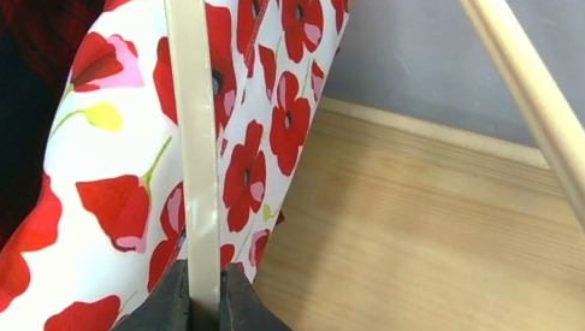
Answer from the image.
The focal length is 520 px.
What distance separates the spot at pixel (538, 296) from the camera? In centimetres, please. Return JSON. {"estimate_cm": 44.5}
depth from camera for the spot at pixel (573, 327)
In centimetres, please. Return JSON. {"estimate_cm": 42.8}
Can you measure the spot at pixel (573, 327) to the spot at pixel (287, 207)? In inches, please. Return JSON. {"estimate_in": 10.2}
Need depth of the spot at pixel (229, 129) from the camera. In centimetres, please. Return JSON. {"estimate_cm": 24.9}
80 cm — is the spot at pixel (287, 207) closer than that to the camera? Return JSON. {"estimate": true}
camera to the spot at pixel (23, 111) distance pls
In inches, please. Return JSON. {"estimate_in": 8.2}
